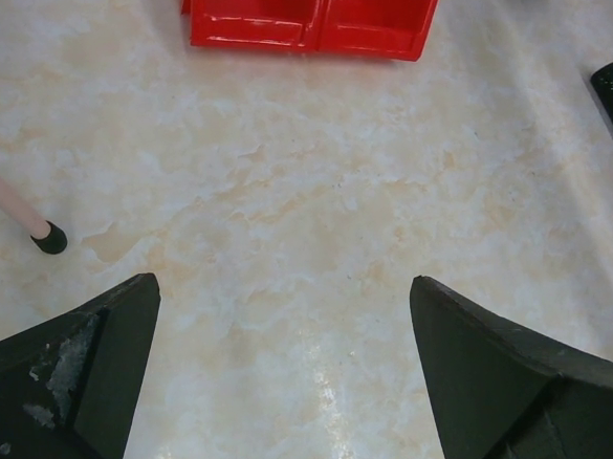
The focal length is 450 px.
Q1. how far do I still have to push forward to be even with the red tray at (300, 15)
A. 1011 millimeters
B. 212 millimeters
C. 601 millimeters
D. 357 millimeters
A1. D

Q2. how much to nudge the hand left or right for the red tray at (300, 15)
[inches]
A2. Right: 0.7 inches

